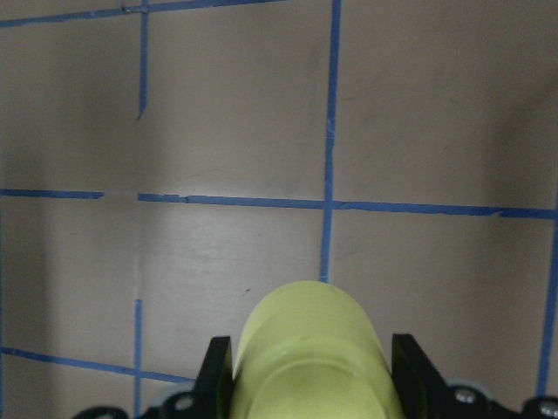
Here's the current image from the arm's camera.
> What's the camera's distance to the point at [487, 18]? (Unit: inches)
Roughly 16.3 in
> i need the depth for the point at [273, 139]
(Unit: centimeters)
Roughly 48.1 cm
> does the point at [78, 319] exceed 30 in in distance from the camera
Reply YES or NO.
NO
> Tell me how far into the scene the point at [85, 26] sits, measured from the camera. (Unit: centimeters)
Roughly 53.5 cm
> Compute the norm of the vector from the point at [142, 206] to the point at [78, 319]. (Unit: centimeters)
Roughly 19.3 cm
